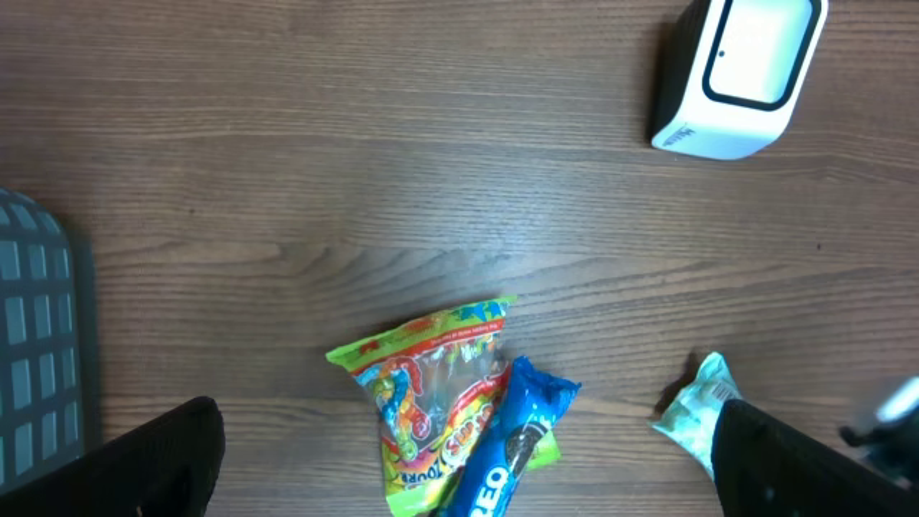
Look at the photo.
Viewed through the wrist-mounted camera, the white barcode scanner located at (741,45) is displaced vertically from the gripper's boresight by 6.5 centimeters up.
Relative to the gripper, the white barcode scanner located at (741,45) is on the right.
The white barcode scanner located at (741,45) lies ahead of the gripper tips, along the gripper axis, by 30.4 centimeters.
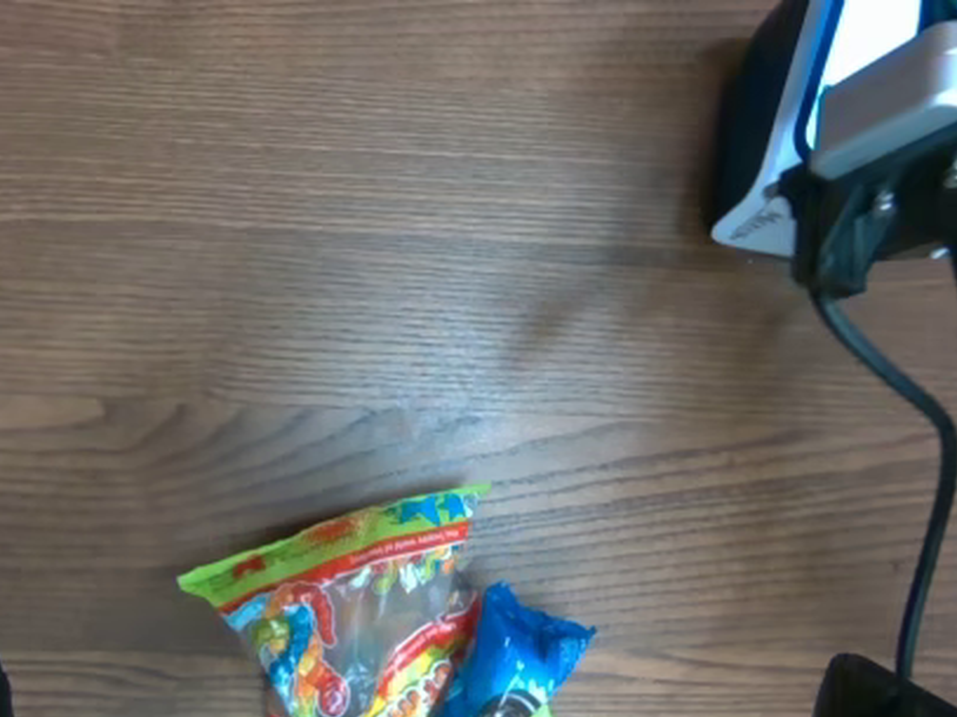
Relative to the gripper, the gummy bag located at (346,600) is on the left.
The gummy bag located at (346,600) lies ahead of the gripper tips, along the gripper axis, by 19.1 centimeters.
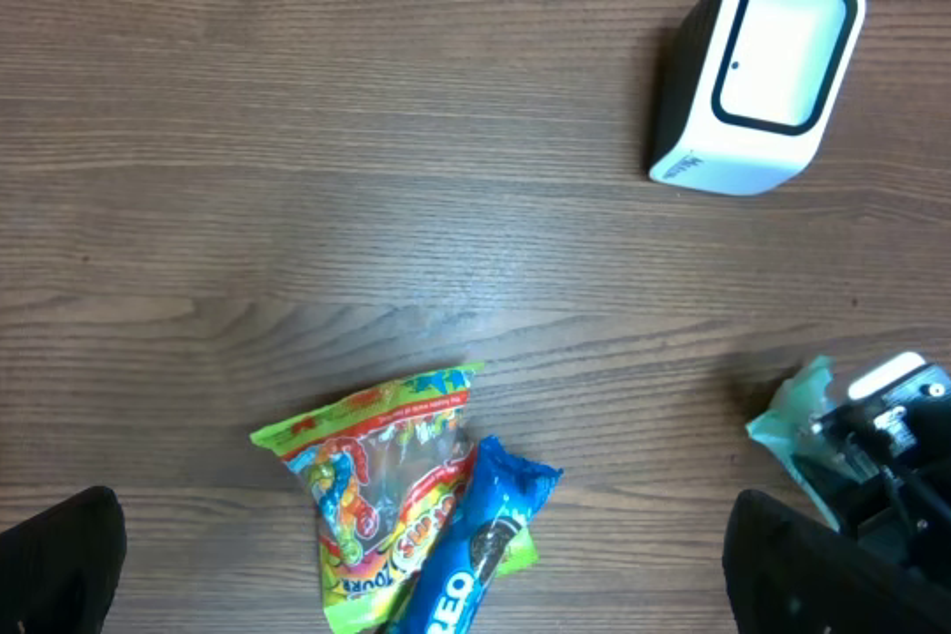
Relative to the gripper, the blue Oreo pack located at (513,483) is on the right.
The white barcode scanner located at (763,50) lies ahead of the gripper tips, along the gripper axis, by 30.5 centimeters.
